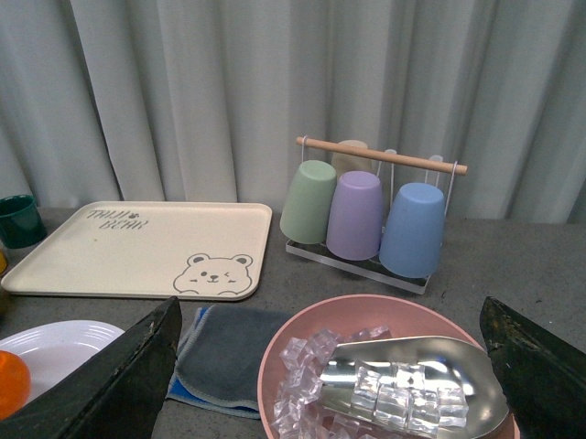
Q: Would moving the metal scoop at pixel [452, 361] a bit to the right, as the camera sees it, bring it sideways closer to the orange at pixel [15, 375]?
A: no
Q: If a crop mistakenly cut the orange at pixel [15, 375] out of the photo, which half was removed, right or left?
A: left
